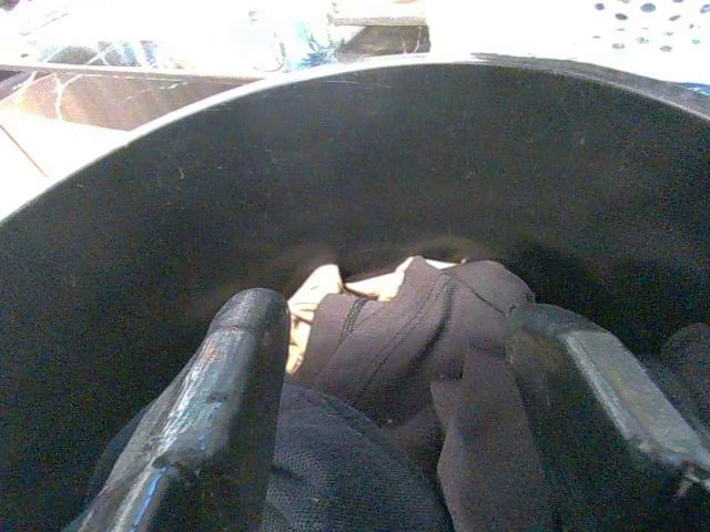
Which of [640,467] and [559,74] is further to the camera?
[559,74]

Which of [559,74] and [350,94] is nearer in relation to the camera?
[559,74]

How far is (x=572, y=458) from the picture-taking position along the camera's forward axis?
73mm

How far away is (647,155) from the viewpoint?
165 millimetres

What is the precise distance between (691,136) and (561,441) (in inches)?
4.92

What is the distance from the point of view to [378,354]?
8.86 inches

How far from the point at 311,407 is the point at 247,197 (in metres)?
0.14

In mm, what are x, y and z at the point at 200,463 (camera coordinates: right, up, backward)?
(-20, -25, -57)

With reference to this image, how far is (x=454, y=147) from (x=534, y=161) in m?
0.04

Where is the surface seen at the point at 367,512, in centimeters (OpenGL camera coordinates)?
(0.3, -7.5, -13.7)

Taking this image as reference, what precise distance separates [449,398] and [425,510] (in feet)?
0.20

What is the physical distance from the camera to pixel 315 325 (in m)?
0.25

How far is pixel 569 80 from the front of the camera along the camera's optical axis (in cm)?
17.1

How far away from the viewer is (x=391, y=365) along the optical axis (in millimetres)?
222

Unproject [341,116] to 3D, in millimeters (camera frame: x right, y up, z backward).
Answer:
(-9, 78, -237)

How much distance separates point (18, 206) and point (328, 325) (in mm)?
161

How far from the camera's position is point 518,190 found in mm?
229

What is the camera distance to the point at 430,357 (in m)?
0.23

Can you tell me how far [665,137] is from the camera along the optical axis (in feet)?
0.51

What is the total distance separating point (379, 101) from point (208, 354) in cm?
18.6

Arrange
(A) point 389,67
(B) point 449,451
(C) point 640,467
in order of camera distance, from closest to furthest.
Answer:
(C) point 640,467
(B) point 449,451
(A) point 389,67

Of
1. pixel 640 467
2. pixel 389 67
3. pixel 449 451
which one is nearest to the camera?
pixel 640 467

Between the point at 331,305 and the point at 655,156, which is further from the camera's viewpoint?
the point at 331,305
